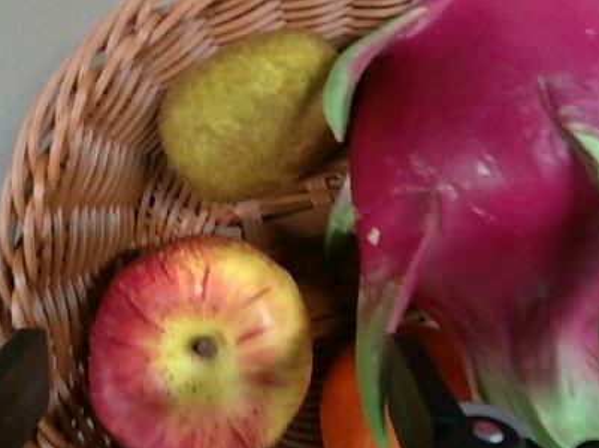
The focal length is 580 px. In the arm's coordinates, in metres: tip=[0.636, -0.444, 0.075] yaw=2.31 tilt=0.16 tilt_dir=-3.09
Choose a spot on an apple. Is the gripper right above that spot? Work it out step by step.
Apple: pixel (199, 362)
Going straight down, the gripper lands at: (218, 364)
Error right in the picture ≈ -0.006 m
Error up in the picture ≈ 0.000 m
Picture right, in the arm's axes = (cos(yaw), sin(yaw)) = (cos(2.31), sin(2.31)) = (-0.674, 0.739)
Picture up, in the arm's axes = (-sin(yaw), cos(yaw)) = (-0.739, -0.674)
Move = error right × picture right + error up × picture up = -0.006 × (-0.674, 0.739) + 0.000 × (-0.739, -0.674) = (0.004, -0.004) m
New position = tip + move = (0.636, -0.444) + (0.004, -0.004) = (0.640, -0.448) m
Distance to move = √(0.004² + (-0.004)²) = 0.006 m
Lined up (within 0.02 m)? 0.006 < 0.02, so yes
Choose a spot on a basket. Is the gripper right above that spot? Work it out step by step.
Basket: pixel (93, 194)
Going straight down, the gripper lands at: (218, 364)
Error right in the picture ≈ -0.040 m
Error up in the picture ≈ 0.048 m
Picture right, in the arm's axes = (cos(yaw), sin(yaw)) = (cos(2.31), sin(2.31)) = (-0.674, 0.739)
Picture up, in the arm's axes = (-sin(yaw), cos(yaw)) = (-0.739, -0.674)
Move = error right × picture right + error up × picture up = -0.040 × (-0.674, 0.739) + 0.048 × (-0.739, -0.674) = (-0.009, -0.062) m
New position = tip + move = (0.636, -0.444) + (-0.009, -0.062) = (0.627, -0.506) m
Distance to move = √((-0.009)² + (-0.062)²) = 0.063 m
Lined up (within 0.02 m)? 0.063 ≥ 0.02, so no
